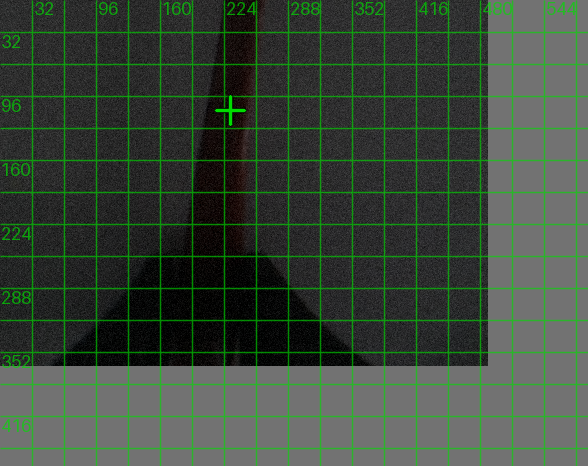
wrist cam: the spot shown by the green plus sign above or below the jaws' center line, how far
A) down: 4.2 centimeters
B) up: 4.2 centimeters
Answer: B
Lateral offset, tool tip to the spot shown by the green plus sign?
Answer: Right: 0.4 centimeters
